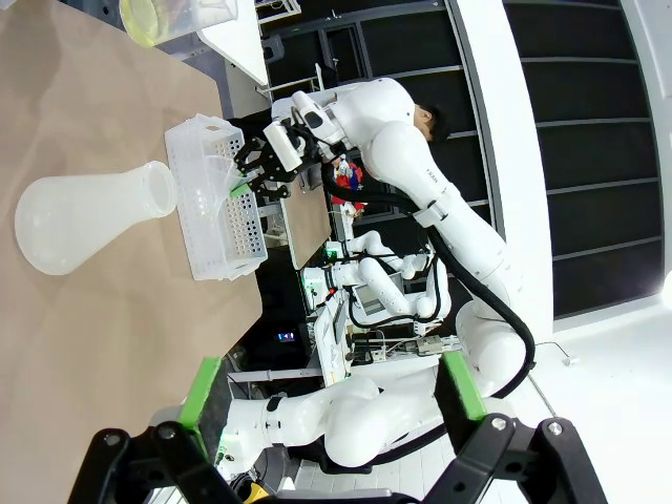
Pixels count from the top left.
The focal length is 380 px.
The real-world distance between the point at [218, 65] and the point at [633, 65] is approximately five hundred seven centimetres.
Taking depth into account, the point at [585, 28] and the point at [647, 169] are one hundred ninety-nine centimetres apart.
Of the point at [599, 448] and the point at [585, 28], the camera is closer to the point at [599, 448].
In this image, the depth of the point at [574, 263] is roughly four hundred twenty-one centimetres.
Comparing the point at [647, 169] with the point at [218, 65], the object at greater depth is the point at [647, 169].
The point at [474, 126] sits four hundred thirty centimetres from the camera.
